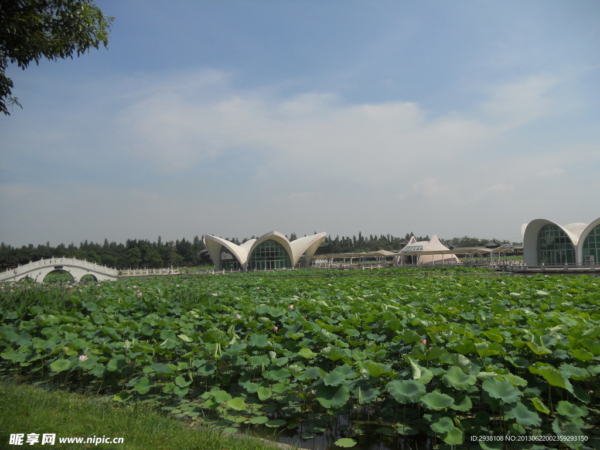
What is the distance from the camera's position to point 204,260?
208 feet

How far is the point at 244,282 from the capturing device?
13469mm

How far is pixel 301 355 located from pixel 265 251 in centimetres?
3446

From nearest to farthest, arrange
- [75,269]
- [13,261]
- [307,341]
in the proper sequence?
1. [307,341]
2. [75,269]
3. [13,261]

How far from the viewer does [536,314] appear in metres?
5.40

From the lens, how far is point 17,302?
7535mm

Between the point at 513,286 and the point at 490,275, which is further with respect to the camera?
the point at 490,275

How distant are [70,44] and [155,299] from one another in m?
4.68

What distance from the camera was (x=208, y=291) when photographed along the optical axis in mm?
9359

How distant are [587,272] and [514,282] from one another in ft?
43.8

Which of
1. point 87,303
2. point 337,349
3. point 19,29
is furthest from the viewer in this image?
point 87,303

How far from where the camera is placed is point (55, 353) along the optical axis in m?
4.57

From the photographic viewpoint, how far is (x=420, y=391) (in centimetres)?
294

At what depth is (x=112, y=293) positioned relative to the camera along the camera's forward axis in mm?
10391

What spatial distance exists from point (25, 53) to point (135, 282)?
10976 millimetres

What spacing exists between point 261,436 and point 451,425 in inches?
64.6

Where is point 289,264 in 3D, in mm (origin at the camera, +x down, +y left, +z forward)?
(3966, 1028, 39531)

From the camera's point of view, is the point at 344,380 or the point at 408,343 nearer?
the point at 344,380

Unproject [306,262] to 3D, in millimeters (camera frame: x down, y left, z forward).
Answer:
(4218, -687, 44000)

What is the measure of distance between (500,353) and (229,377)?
271 centimetres

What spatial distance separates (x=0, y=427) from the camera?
9.60 ft

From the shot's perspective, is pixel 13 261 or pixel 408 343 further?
pixel 13 261

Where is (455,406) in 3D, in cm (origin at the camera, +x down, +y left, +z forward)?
(134, -115, 292)
